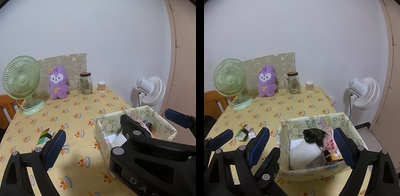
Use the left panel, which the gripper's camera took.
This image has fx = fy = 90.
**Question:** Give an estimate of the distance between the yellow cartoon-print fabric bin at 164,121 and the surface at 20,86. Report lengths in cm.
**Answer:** It comes to 59.3 cm.

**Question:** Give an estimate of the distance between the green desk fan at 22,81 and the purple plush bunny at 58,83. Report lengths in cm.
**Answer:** It comes to 25.9 cm.

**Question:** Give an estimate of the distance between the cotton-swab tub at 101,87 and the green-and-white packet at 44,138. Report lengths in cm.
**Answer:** It comes to 49.8 cm.

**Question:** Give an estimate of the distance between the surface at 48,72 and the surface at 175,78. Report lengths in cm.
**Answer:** It comes to 135.6 cm.

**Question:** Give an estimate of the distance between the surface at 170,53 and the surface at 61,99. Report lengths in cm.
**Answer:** It comes to 139.6 cm.

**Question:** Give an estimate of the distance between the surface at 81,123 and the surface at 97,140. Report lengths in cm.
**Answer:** It comes to 12.9 cm.

